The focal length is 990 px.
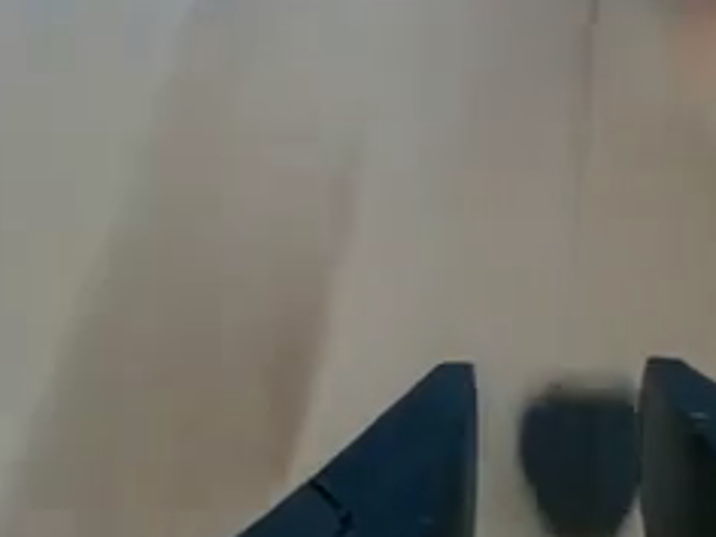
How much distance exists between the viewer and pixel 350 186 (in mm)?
209

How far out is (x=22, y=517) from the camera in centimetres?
17.5

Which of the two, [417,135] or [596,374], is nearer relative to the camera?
[596,374]

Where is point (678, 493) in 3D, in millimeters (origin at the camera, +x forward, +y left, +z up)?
(86, -29, -20)

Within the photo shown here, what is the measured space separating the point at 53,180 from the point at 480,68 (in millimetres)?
97

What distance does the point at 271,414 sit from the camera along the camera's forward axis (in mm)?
182

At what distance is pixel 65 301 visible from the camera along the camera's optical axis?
0.20 meters

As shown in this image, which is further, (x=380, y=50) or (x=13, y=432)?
(x=380, y=50)

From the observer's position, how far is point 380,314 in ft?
0.63

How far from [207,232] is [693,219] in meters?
0.10

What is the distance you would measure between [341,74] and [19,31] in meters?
0.08

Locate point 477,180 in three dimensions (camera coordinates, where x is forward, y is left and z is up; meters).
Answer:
(0.208, -0.026, 0.019)

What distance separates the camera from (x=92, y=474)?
0.18 metres

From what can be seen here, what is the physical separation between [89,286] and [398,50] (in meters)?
0.09

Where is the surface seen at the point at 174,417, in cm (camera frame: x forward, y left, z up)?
(18.3, 3.2, -2.7)

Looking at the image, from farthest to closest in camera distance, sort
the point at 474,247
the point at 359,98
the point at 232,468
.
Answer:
the point at 359,98, the point at 474,247, the point at 232,468

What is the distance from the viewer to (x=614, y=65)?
0.22 m

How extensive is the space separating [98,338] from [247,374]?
0.03 meters

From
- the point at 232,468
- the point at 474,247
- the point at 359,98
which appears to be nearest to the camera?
the point at 232,468

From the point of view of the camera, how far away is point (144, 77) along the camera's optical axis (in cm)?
22.9

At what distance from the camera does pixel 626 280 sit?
7.59 inches

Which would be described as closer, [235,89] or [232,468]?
[232,468]

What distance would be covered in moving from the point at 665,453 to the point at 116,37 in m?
0.18
